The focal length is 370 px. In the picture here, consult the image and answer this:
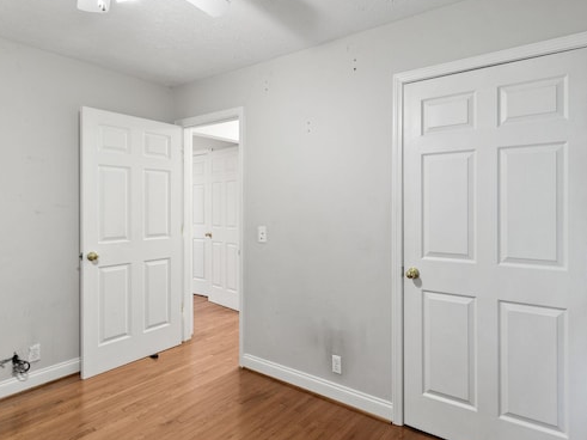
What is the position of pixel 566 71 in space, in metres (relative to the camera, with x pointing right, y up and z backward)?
(1.28, 0.70, -1.58)

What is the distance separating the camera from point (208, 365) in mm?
3112

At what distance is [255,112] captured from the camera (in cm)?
290

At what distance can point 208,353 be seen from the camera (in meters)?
3.37

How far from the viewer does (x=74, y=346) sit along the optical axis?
120 inches

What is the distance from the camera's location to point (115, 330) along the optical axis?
3.11 m

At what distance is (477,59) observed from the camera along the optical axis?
182cm

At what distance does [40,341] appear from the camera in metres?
2.88

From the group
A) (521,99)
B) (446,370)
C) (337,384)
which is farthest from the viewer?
(337,384)

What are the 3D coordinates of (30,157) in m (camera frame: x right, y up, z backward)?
(-1.86, 0.45, -2.79)

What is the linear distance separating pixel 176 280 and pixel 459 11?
306cm

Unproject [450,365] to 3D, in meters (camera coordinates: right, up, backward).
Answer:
(0.88, -0.81, -1.98)

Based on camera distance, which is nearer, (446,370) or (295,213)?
(446,370)

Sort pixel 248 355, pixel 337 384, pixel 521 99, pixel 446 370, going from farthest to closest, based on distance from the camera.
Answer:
pixel 248 355 → pixel 337 384 → pixel 446 370 → pixel 521 99

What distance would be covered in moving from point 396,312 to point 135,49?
2.56 metres

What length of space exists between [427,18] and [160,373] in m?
3.11

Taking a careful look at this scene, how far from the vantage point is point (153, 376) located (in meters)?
2.95

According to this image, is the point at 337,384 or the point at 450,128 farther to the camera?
the point at 337,384

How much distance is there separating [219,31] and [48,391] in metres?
2.74

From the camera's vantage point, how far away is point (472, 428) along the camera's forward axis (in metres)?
1.91

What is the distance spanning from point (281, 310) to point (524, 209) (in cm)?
179

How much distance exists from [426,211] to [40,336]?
2.87m

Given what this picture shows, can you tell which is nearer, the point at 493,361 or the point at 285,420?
the point at 493,361
